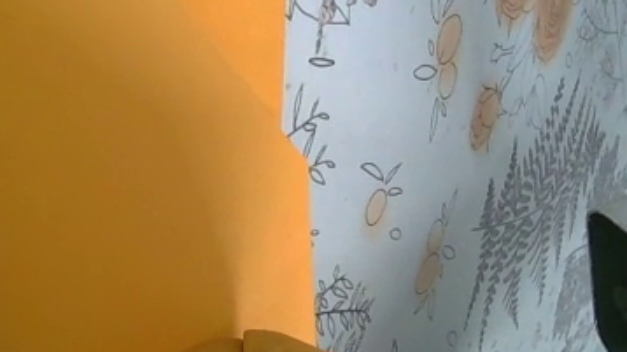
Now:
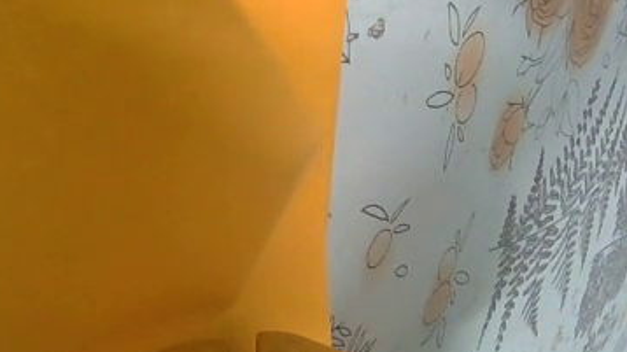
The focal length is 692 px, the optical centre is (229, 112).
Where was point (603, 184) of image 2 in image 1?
[572, 184]
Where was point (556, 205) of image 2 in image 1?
[530, 197]
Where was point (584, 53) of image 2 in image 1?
[548, 50]
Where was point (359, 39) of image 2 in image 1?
[357, 5]
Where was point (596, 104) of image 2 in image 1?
[562, 102]
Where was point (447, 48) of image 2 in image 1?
[430, 25]
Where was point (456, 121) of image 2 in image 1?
[439, 96]
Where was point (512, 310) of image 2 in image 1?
[494, 296]
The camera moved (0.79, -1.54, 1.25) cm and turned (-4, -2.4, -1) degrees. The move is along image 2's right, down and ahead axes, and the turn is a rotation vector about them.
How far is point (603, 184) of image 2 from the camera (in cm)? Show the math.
Match in image 1: (572, 184)
Lens distortion: small
Without the rotation = (572, 184) rotated by (4, 2.4, 1) degrees = (606, 143)
Shift in y = 143 - 184 = -41 px
Pixels from centre = 143 - 112 = 31 px
Depth = (focal length * move down - pixels from centre * move ahead) / shift = (692 * (-1.54) - 31 * 1.25) / (-41) = (-1065.68 - 38.75) / (-41) = -1104.43 / (-41) = 26.9 cm
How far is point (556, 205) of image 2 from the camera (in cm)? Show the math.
Match in image 1: (530, 197)
Lens distortion: small
Without the rotation = (530, 197) rotated by (4, 2.4, 1) degrees = (562, 155)
Shift in y = 155 - 205 = -50 px
Pixels from centre = 155 - 112 = 43 px
Depth = (focal length * move down - pixels from centre * move ahead) / shift = (692 * (-1.54) - 43 * 1.25) / (-50) = (-1065.68 - 53.75) / (-50) = -1119.43 / (-50) = 22.4 cm
